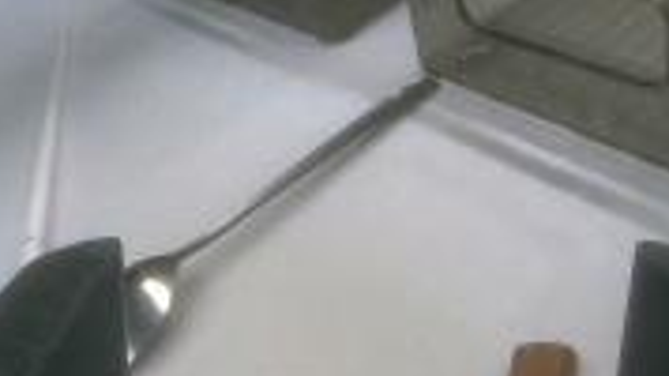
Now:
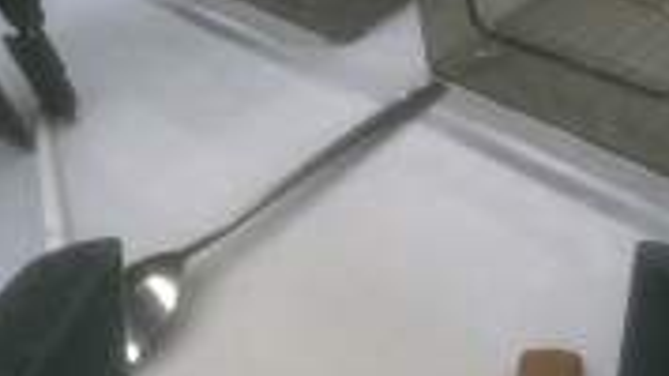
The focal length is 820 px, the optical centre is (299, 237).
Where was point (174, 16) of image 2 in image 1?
[168, 21]
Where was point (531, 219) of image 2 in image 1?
[525, 213]
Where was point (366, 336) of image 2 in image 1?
[360, 334]
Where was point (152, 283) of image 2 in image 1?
[147, 286]
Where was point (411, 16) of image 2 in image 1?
[402, 15]
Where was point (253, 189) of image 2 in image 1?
[247, 191]
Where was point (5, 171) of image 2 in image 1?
[1, 178]
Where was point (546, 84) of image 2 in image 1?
[537, 77]
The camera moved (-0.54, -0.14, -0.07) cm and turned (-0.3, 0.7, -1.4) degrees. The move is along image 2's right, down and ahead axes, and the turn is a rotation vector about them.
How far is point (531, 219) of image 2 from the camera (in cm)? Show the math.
In image 1: (525, 213)
Lens distortion: small
With the camera's turn undone = (525, 213) rotated by (0.3, -0.7, 1.4) degrees = (515, 214)
Parallax in x = 515 − 531 = -16 px
Pixels from centre = 515 − 299 = 216 px
Depth = (focal length × move right − pixels from centre × move ahead) / parallax = (820 × (-0.54) − 216 × (-0.07)) / (-16) = (-442.8 − (-15.12)) / (-16) = -427.68 / (-16) = 26.7 cm
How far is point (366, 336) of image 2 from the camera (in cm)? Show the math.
In image 1: (360, 334)
Lens distortion: small
With the camera's turn undone = (360, 334) rotated by (0.3, -0.7, 1.4) degrees = (348, 331)
Parallax in x = 348 − 366 = -18 px
Pixels from centre = 348 − 299 = 49 px
Depth = (focal length × move right − pixels from centre × move ahead) / parallax = (820 × (-0.54) − 49 × (-0.07)) / (-18) = (-442.8 − (-3.43)) / (-18) = -439.37 / (-18) = 24.4 cm
